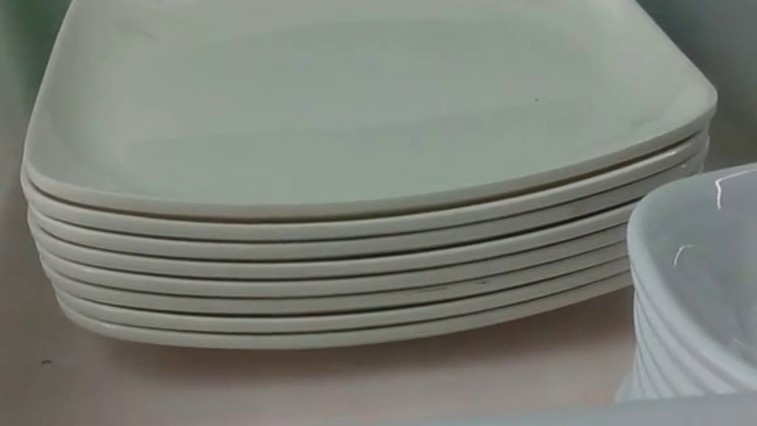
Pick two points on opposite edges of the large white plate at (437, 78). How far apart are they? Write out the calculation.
Actual size ≈ 23.1 cm
Opposite edges: (32, 116), (678, 48)
Size in the image = √((678 − 32)² + (116 − 48)²) = 650 px
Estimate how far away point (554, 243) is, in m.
0.367
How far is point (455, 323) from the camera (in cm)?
37.8
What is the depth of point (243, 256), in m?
0.363
